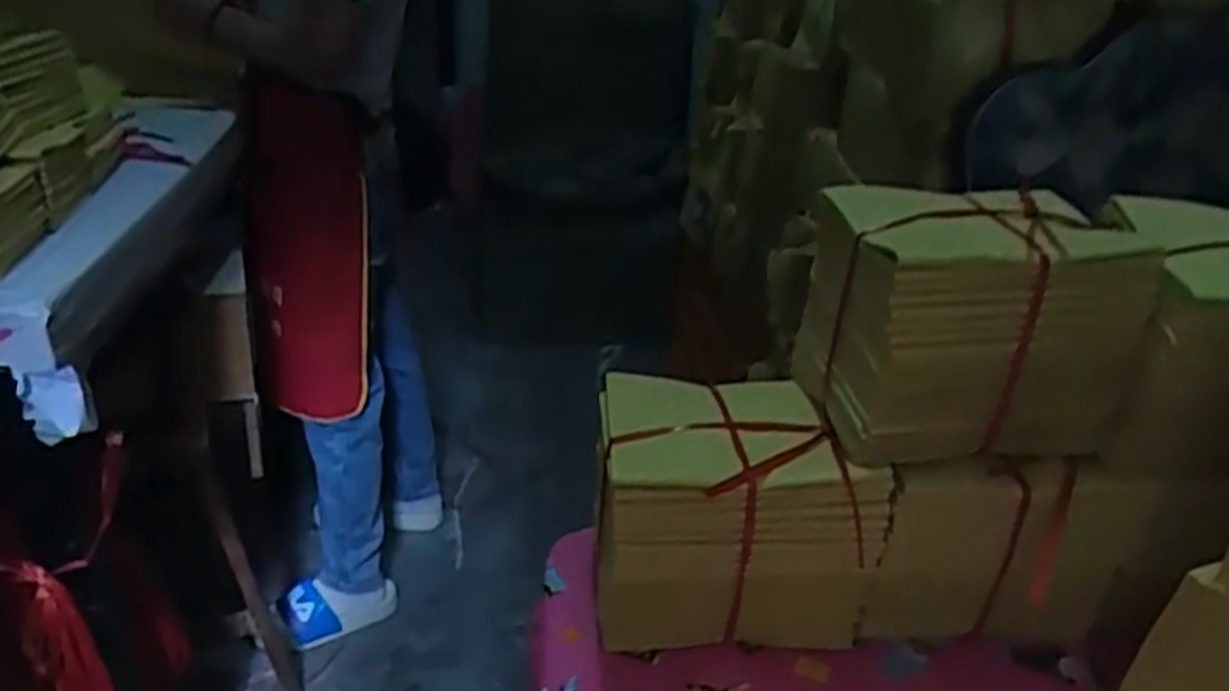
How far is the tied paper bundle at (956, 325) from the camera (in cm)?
58.4
